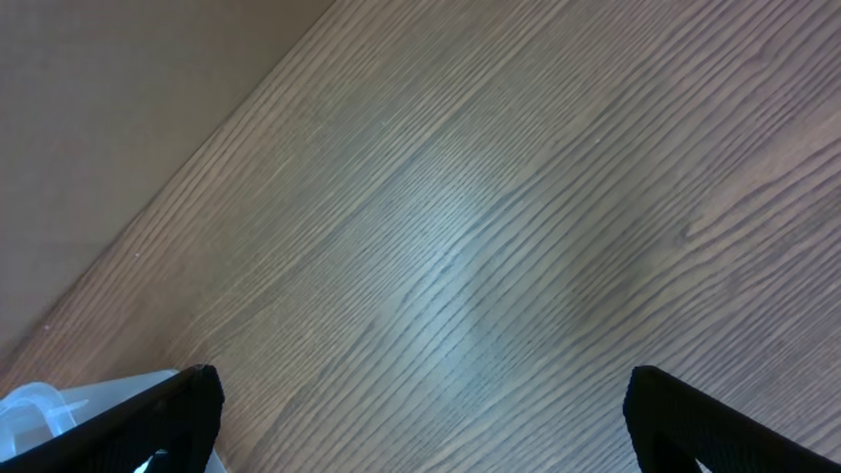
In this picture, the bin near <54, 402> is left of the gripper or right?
left
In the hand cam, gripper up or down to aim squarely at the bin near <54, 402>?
down
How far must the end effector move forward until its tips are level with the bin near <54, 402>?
0.152 m
